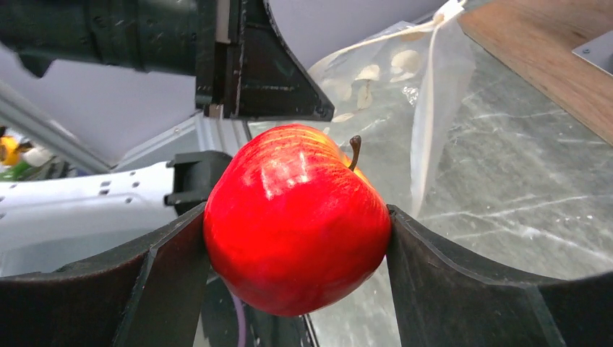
Before the grasp: does the apple located at (298, 223) fit within a 6.5 inches grip aperture? -> yes
Let me know the depth of the apple located at (298, 223). Roughly is fine. Tell me briefly. -> In this image, the depth of the apple located at (298, 223) is roughly 4 inches.
